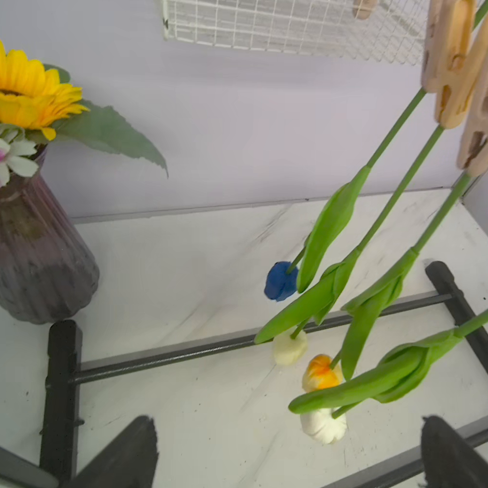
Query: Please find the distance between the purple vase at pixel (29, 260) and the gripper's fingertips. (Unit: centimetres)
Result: roughly 35 cm
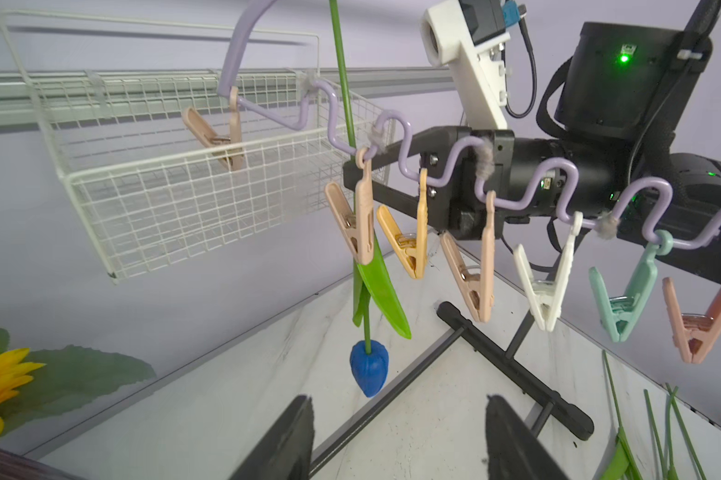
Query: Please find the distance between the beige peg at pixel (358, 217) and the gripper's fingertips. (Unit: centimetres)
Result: roughly 14 cm
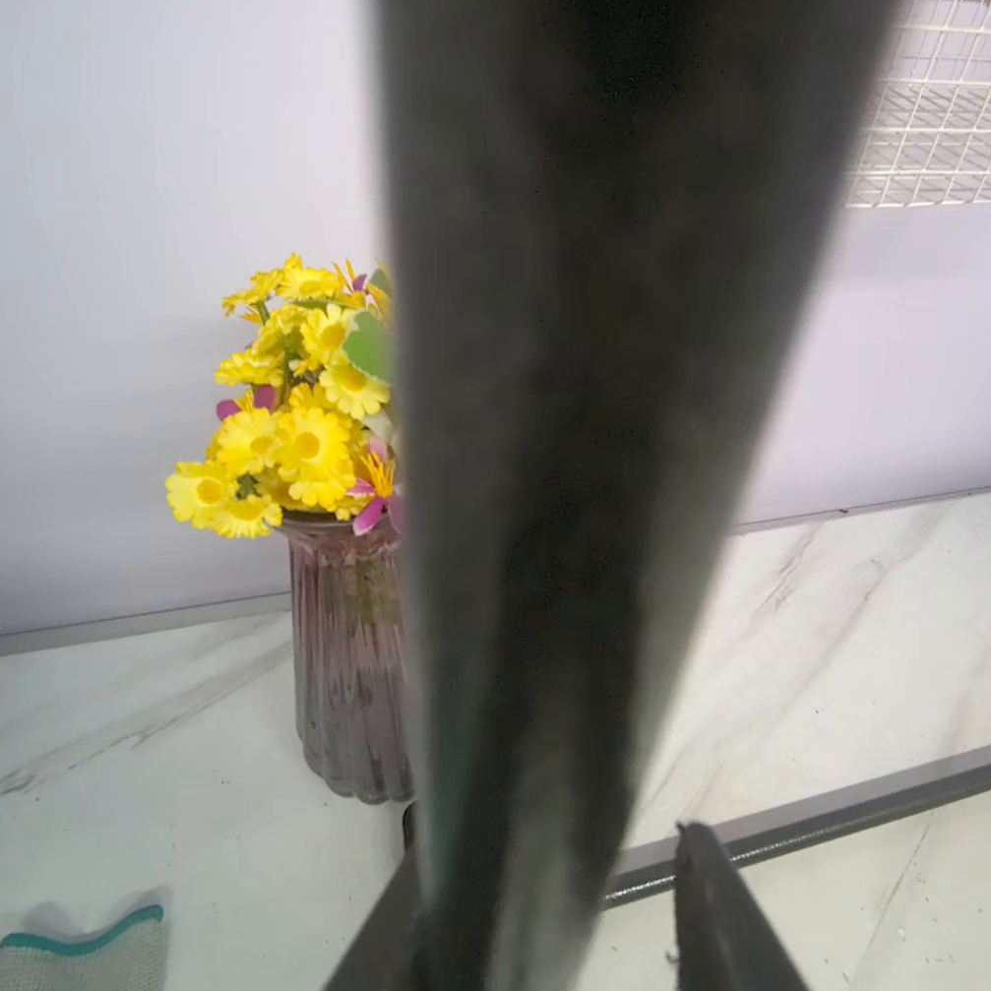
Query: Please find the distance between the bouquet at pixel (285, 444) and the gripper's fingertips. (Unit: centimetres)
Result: roughly 15 cm
